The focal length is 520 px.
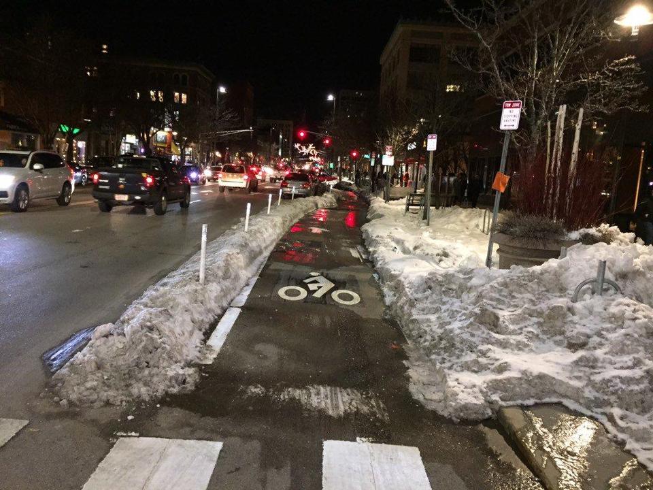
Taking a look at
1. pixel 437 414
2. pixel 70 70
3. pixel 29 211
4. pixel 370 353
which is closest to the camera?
pixel 437 414

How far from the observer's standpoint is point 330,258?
1162cm

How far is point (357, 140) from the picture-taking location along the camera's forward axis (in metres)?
47.2

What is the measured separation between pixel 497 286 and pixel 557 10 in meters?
11.5

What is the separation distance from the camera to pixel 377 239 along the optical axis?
545 inches

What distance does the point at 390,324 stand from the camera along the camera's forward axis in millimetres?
7043

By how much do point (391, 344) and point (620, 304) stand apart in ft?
8.19

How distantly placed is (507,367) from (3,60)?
119ft

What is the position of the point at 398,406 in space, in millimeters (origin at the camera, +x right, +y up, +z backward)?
(648, -1458, -4652)

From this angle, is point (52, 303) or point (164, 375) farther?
point (52, 303)

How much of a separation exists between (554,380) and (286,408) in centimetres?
241

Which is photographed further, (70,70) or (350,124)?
(350,124)

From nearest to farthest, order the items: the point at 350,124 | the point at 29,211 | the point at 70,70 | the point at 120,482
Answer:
the point at 120,482 → the point at 29,211 → the point at 70,70 → the point at 350,124

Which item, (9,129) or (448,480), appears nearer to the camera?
(448,480)

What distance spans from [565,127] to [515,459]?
13343 millimetres

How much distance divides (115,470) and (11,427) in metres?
1.04

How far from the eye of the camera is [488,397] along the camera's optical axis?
4.56m

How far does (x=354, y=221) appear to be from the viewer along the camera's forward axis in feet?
68.8

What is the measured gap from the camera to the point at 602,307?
5297mm

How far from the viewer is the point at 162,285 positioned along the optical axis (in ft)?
24.3

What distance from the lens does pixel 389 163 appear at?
95.7ft

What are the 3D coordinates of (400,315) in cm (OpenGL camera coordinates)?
(104, -99, -726)

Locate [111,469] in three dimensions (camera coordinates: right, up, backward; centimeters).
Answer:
(-144, -150, -344)
